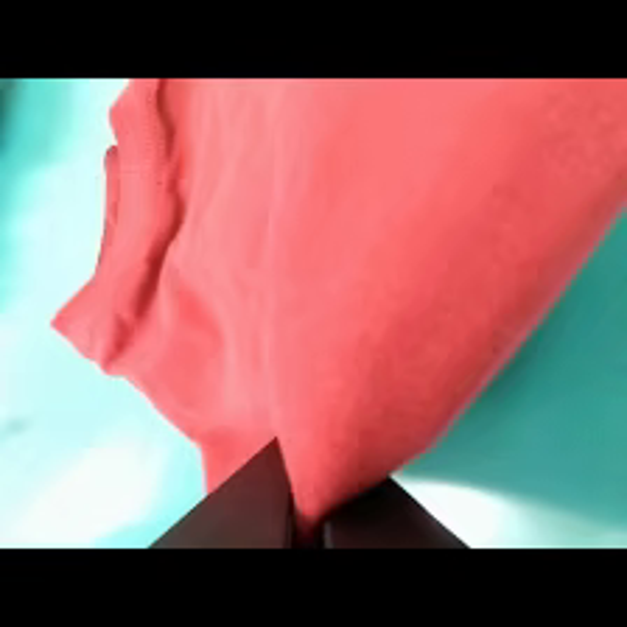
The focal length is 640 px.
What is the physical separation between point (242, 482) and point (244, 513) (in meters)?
0.014

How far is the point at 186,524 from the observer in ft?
0.370

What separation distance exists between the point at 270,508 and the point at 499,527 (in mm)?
156

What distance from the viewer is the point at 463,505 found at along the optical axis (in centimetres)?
25.1

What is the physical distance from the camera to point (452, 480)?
25.4 centimetres

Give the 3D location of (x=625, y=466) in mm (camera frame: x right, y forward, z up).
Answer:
(118, 216, -39)

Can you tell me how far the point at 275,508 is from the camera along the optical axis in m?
0.119

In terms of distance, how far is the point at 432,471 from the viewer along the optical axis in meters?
0.259

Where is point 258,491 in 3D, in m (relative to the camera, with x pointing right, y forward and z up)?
(-0.003, 0.125, -0.028)

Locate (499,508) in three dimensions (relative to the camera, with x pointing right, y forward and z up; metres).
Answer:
(0.086, 0.243, -0.060)

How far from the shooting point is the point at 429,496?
259 millimetres

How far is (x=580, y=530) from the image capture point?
22.5cm

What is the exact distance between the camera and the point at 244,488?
0.412ft

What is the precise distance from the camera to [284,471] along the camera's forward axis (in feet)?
0.443
